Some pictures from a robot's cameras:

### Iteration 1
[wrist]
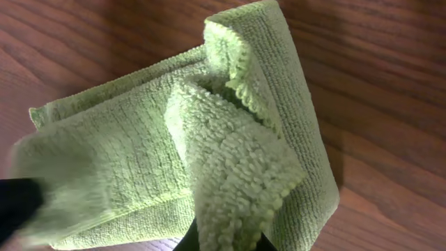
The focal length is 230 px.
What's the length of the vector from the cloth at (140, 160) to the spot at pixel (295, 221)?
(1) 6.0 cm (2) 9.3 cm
(2)
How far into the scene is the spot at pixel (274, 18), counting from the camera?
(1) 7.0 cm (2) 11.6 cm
(2)
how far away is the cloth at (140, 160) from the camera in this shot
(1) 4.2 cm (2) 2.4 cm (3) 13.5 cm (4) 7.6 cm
(3)
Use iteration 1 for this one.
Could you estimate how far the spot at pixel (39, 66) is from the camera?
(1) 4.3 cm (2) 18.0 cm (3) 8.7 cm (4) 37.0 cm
(2)
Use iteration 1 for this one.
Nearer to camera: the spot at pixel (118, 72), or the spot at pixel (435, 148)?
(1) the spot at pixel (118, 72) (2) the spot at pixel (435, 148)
(2)

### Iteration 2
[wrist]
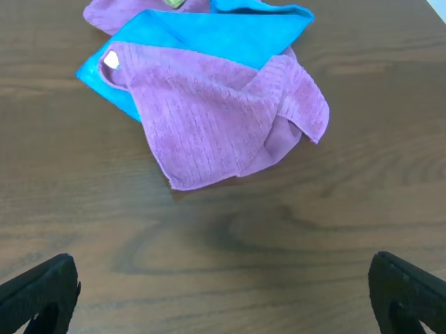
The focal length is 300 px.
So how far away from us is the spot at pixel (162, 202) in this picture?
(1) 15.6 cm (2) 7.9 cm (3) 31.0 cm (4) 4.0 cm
(3)
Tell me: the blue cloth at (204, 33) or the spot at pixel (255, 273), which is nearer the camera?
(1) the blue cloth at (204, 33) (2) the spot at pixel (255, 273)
(2)
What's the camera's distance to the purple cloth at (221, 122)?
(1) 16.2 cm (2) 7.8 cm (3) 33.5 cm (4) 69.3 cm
(3)
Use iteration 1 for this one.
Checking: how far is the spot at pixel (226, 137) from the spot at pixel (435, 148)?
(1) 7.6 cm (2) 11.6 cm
(2)
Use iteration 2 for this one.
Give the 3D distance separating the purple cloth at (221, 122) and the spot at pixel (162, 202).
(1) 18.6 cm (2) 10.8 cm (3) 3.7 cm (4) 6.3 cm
(2)
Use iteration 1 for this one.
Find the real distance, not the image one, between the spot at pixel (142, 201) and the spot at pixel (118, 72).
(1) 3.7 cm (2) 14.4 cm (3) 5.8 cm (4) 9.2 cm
(4)
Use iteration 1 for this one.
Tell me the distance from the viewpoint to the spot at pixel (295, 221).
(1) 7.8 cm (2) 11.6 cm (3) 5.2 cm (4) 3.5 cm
(2)
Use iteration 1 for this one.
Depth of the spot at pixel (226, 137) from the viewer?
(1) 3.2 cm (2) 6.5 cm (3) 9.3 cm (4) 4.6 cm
(3)
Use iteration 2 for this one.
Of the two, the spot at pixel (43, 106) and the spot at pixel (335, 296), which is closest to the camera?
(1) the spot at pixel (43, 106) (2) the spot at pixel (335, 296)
(2)
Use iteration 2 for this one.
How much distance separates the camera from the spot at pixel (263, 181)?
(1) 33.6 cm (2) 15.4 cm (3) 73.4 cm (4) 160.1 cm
(1)
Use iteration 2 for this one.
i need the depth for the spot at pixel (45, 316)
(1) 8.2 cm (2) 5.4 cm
(1)
